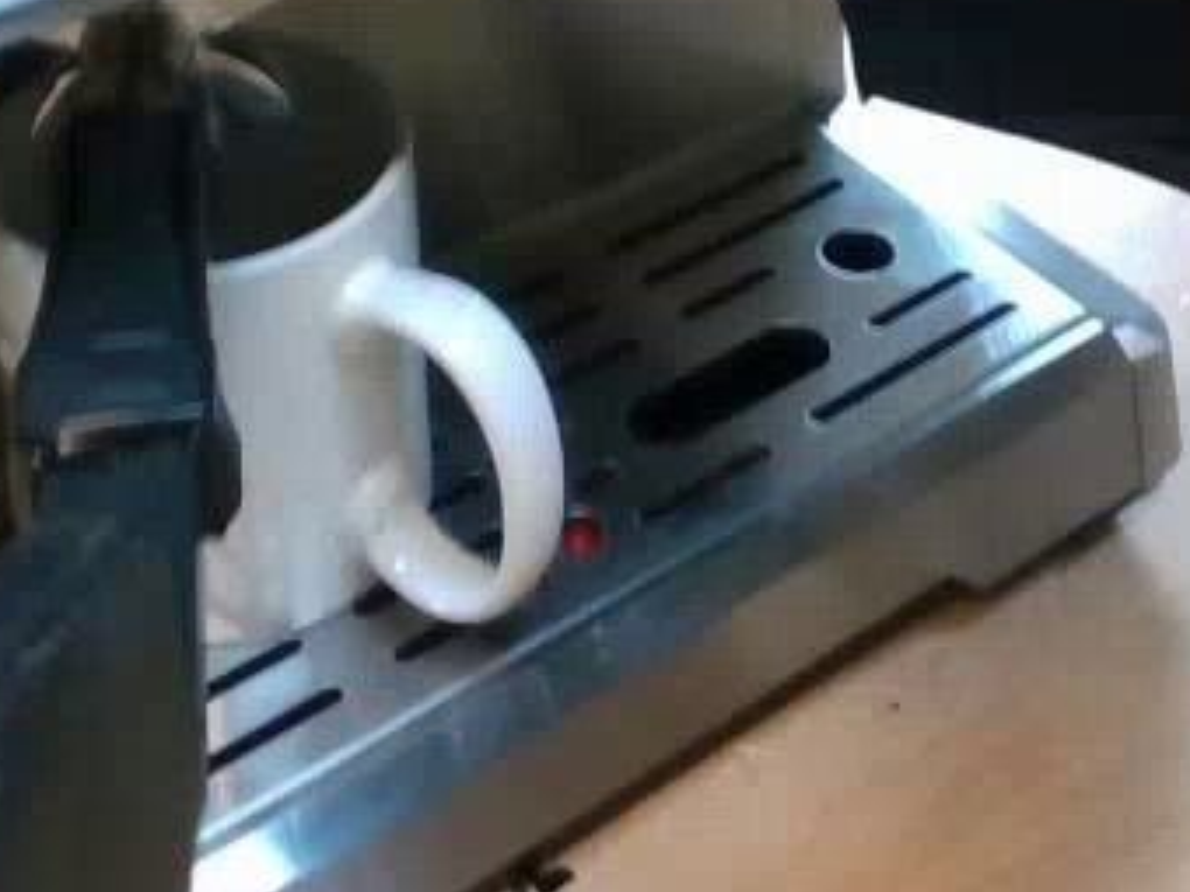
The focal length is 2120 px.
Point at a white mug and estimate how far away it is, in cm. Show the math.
Location: (323, 306)
Opposite edges: (381, 580), (385, 94)
Apparent size = sqrt((385 - 381)**2 + (580 - 94)**2) = 486 px
Actual size ~ 9.5 cm
Distance = focal length * actual size / apparent size = 2120 * 9.5 / 486 = 41.4 cm
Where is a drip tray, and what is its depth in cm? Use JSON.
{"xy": [838, 411], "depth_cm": 47.8}
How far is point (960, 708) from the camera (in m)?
0.484
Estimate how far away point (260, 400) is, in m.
0.385
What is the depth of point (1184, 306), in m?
0.604
